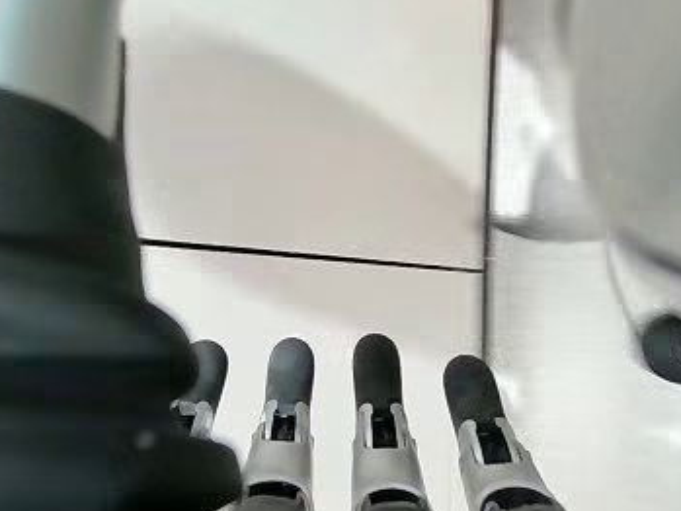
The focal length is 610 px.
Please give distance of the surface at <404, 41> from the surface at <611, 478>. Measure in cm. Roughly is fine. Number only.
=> 44
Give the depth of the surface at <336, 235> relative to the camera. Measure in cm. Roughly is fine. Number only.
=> 39
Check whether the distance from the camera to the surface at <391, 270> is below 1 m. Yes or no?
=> yes
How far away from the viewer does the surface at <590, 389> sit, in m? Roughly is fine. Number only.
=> 0.60
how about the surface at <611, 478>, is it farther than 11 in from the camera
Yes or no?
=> yes
